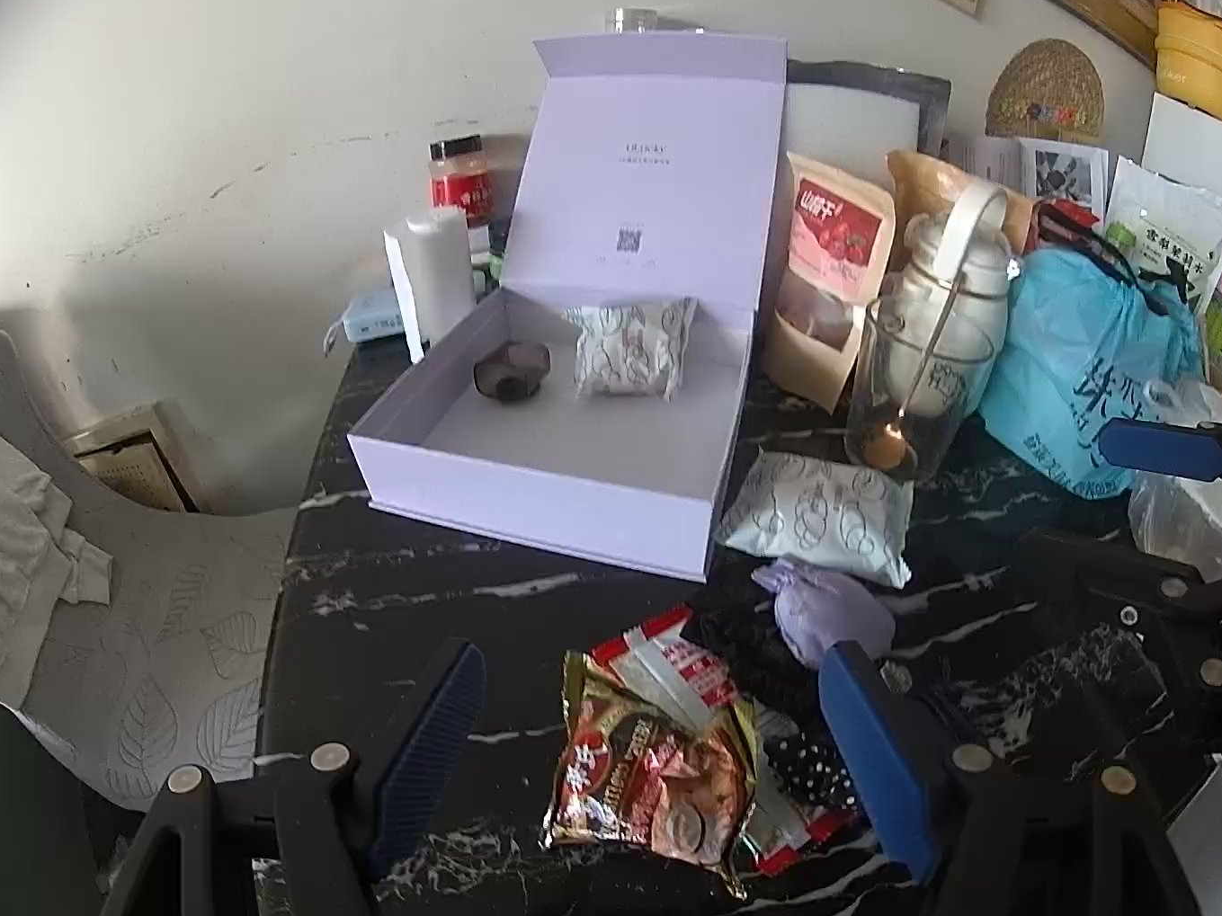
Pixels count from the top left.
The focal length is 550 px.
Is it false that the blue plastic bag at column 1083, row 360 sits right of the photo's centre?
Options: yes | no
no
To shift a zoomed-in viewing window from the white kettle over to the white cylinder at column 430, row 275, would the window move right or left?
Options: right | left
left
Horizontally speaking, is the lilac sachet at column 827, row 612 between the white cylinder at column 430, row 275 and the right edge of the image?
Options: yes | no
yes
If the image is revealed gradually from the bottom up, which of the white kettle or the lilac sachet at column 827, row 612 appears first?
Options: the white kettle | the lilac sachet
the lilac sachet
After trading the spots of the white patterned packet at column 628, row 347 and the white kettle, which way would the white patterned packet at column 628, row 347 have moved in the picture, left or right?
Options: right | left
right
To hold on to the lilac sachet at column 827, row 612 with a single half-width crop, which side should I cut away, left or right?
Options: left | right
left
